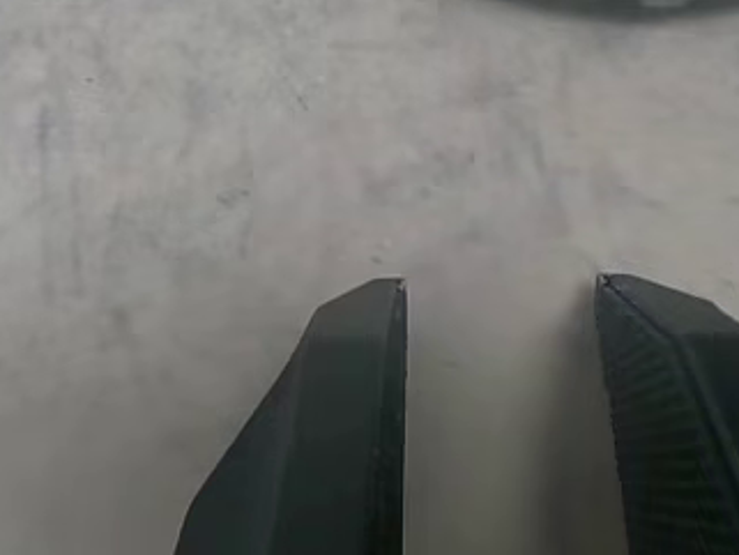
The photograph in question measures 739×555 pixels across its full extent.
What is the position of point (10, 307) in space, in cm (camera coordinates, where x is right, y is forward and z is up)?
(-3.9, 10.1, -0.3)

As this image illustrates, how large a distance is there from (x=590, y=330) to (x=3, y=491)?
58mm

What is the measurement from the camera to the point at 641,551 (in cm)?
7.2

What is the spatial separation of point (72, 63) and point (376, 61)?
4.1 cm

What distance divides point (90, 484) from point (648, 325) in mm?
54

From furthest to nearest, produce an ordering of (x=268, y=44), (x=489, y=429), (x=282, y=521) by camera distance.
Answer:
(x=268, y=44), (x=489, y=429), (x=282, y=521)

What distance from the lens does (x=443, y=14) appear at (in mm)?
115

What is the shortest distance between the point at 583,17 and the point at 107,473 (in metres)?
0.076

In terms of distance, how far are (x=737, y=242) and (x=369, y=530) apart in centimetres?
5.3

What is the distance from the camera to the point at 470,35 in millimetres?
113

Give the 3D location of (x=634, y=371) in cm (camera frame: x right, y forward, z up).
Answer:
(2.5, 8.7, -0.9)

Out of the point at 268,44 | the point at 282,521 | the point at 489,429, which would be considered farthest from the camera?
the point at 268,44

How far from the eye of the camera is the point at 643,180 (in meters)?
0.098

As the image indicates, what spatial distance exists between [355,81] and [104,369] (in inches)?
1.79

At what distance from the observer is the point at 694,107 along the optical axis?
10.3cm

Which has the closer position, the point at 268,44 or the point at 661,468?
the point at 661,468

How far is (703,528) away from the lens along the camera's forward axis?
0.067 metres

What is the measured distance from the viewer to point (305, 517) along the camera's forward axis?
63 mm

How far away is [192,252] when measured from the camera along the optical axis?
10.1cm

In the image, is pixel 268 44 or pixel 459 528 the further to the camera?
pixel 268 44

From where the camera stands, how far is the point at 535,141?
0.339 ft

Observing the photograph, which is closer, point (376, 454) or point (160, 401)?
point (376, 454)

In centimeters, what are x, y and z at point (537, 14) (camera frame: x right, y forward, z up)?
(2.1, 11.3, 3.3)
